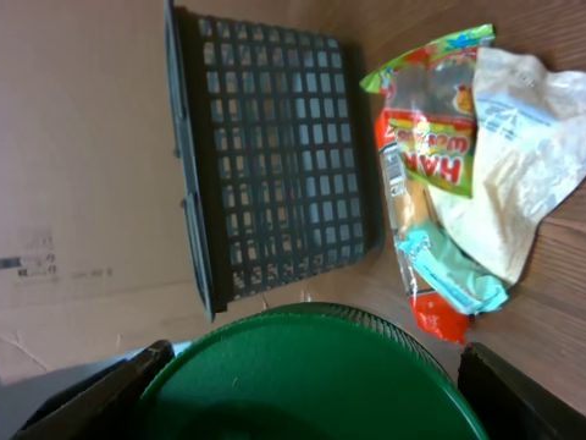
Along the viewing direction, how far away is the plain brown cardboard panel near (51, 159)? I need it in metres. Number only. 0.856
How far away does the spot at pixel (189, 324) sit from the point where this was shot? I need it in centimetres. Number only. 95.9
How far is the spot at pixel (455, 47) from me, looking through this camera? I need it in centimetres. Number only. 37.1
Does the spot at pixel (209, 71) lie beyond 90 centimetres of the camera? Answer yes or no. no
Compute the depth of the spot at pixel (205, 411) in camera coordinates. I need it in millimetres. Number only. 74
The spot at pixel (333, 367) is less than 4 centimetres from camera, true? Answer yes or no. no
